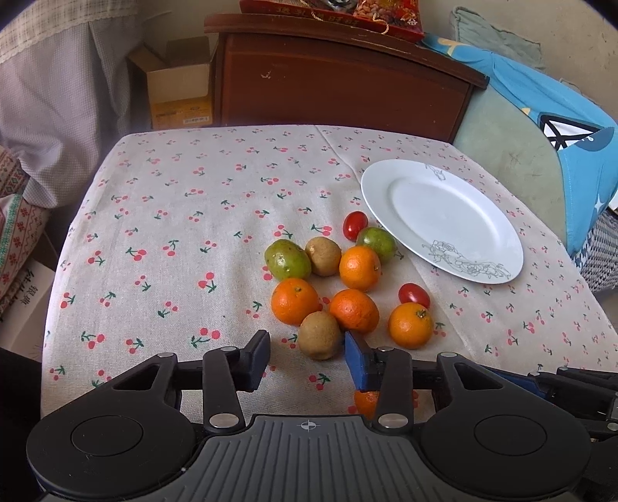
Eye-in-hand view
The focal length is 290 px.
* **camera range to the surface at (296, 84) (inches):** 15
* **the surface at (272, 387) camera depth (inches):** 6
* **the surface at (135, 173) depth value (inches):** 10
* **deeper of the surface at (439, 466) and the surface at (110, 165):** surface at (110, 165)
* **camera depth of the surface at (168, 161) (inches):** 11
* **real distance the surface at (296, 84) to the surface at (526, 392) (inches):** 17
